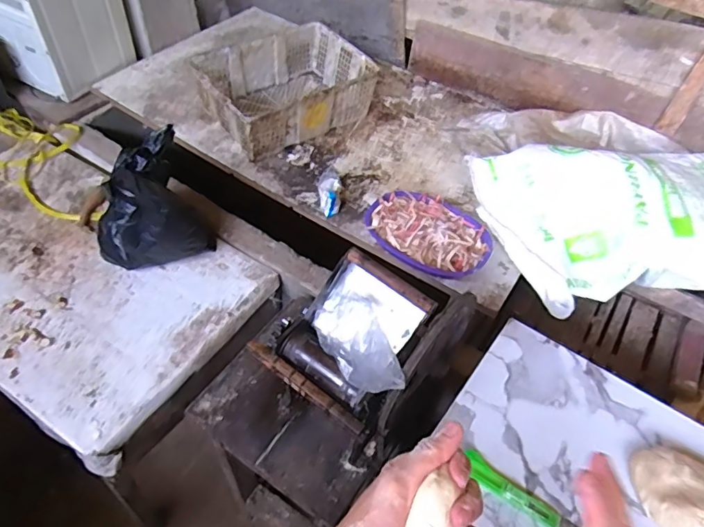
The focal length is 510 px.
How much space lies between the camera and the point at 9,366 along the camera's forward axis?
3.332ft

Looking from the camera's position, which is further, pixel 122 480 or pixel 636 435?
pixel 122 480

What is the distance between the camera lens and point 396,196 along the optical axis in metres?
1.275

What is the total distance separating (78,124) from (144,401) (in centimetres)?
97.0

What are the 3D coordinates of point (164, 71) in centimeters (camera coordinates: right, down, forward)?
(-61.9, -63.8, 168.5)

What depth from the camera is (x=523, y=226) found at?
123.5 cm

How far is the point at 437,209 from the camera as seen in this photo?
1.257 meters

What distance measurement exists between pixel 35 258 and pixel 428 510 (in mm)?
1189

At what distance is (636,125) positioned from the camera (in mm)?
1532

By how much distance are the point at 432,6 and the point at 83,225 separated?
124.6cm

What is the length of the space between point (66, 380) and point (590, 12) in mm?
1627

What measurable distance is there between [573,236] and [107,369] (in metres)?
1.069

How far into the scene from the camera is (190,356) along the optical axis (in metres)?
1.064

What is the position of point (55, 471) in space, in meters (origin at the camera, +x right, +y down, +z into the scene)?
(-0.860, 0.606, 1.477)

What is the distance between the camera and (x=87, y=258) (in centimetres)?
120.7

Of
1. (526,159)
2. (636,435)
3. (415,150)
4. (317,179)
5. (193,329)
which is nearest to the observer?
(636,435)

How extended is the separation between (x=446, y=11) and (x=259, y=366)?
1277 mm

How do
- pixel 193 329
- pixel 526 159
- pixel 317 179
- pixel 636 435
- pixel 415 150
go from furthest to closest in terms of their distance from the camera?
pixel 415 150, pixel 317 179, pixel 526 159, pixel 193 329, pixel 636 435

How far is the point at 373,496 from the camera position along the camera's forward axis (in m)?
0.327

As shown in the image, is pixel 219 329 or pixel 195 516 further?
pixel 195 516

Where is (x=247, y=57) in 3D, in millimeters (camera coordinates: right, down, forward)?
(-318, -626, 1548)

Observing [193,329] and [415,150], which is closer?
[193,329]

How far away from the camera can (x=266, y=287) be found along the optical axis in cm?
119.5
